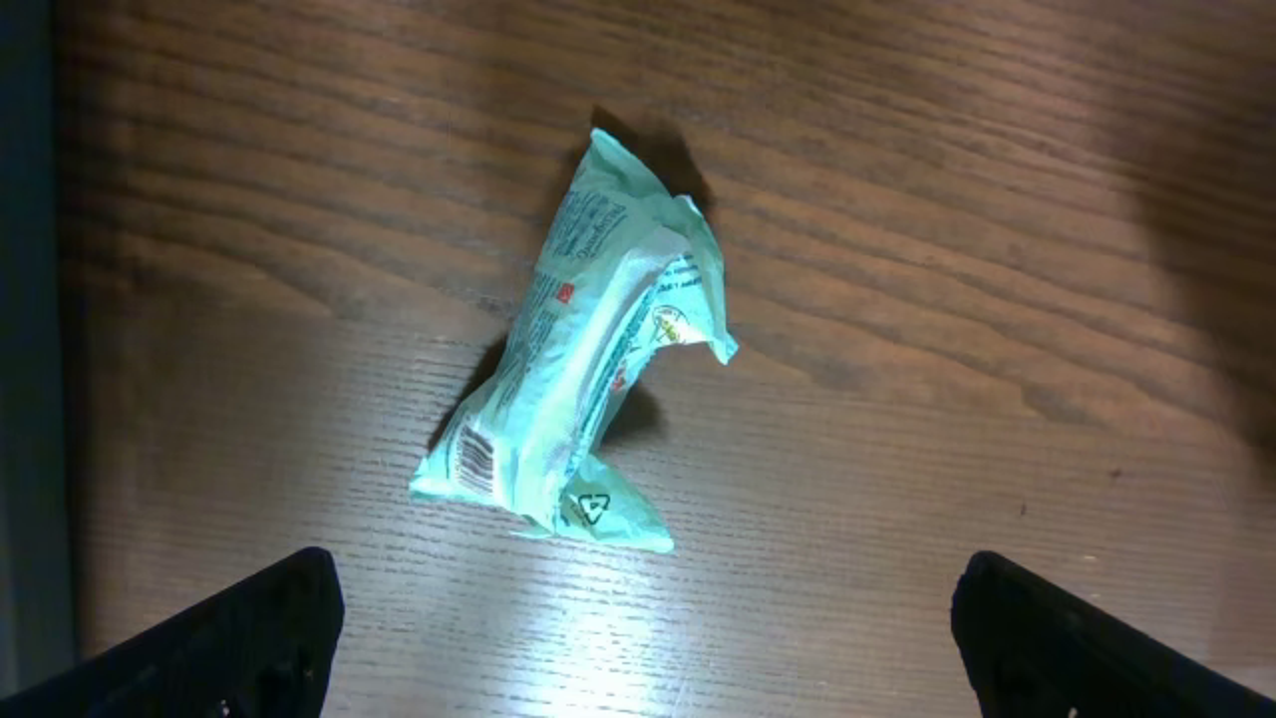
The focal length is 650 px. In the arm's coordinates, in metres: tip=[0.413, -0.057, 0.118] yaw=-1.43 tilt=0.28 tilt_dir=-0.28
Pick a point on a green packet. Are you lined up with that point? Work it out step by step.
Green packet: at (627, 298)
Spot straight below the gripper: (605, 426)
Error right in the picture ≈ 0.006 m
Error up in the picture ≈ 0.035 m
Picture right, in the arm's axes = (cos(yaw), sin(yaw)) = (cos(-1.43), sin(-1.43)) = (0.140, -0.990)
Picture up, in the arm's axes = (-sin(yaw), cos(yaw)) = (0.990, 0.140)
Move = error right × picture right + error up × picture up = 0.006 × (0.140, -0.990) + 0.035 × (0.990, 0.140) = (0.035, -0.001) m
Target = tip + move = (0.413, -0.057) + (0.035, -0.001) = (0.448, -0.058) m
Distance to move = √(0.035² + (-0.001)²) = 0.035 m
Lined up (within 0.02 m)? 0.035 ≥ 0.02, so no
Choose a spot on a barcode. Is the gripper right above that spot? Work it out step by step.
Barcode: at (475, 447)
Spot straight below the gripper: (605, 426)
Error right in the picture ≈ -0.035 m
Error up in the picture ≈ -0.008 m
Picture right, in the arm's axes = (cos(yaw), sin(yaw)) = (cos(-1.43), sin(-1.43)) = (0.140, -0.990)
Picture up, in the arm's axes = (-sin(yaw), cos(yaw)) = (0.990, 0.140)
Move = error right × picture right + error up × picture up = -0.035 × (0.140, -0.990) + (-0.008) × (0.990, 0.140) = (-0.013, 0.034) m
Target = tip + move = (0.413, -0.057) + (-0.013, 0.034) = (0.400, -0.023) m
Distance to move = √((-0.013)² + 0.034²) = 0.036 m
Lined up (within 0.02 m)? 0.036 ≥ 0.02, so no
